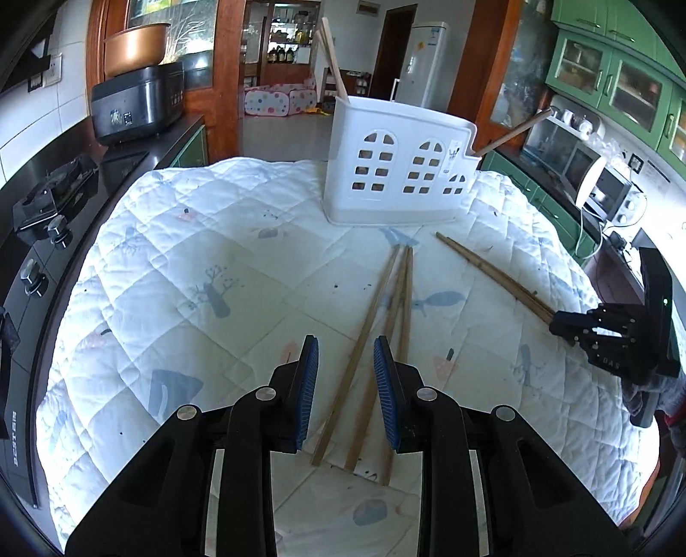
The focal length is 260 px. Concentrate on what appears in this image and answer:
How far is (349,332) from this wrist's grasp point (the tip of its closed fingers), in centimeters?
8.5

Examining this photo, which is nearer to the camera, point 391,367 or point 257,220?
point 391,367

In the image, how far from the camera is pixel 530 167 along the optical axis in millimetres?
987

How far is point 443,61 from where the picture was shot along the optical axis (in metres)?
1.323

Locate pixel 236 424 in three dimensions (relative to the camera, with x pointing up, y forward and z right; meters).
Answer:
(-0.042, 0.062, -0.031)

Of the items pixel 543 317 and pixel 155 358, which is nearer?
pixel 155 358

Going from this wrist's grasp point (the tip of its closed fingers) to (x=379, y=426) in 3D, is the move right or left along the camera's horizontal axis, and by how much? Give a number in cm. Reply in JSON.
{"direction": "right", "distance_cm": 2.4}

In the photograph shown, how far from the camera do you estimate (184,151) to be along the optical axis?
0.582 metres

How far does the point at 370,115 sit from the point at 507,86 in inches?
55.84

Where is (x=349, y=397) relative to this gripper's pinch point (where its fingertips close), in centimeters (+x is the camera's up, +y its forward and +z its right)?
(-5.2, 4.6, 0.3)

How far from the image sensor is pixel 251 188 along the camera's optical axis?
340 millimetres

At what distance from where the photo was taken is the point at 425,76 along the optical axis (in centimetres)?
146.7

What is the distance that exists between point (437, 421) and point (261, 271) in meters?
0.214

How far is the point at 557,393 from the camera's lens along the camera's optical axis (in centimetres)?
18.9

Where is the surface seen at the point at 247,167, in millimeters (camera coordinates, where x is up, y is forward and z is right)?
(174, 374, -157)

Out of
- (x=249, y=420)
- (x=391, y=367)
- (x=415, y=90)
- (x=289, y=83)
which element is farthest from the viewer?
(x=289, y=83)

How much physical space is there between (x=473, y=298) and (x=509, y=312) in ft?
0.168

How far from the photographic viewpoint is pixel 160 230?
0.846ft

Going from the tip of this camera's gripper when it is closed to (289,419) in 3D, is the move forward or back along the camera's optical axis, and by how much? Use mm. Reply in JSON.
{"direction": "back", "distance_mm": 61}

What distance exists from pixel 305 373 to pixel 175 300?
179 millimetres

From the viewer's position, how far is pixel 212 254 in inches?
9.75

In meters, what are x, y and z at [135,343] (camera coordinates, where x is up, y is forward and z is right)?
(-0.056, 0.165, -0.177)

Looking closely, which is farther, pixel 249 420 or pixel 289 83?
pixel 289 83

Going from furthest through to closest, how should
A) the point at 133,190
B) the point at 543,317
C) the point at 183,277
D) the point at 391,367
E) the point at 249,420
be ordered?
the point at 133,190 > the point at 543,317 > the point at 183,277 > the point at 391,367 > the point at 249,420

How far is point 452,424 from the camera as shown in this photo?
0.062 meters

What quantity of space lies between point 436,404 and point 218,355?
0.168 metres

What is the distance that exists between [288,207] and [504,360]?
0.990 ft
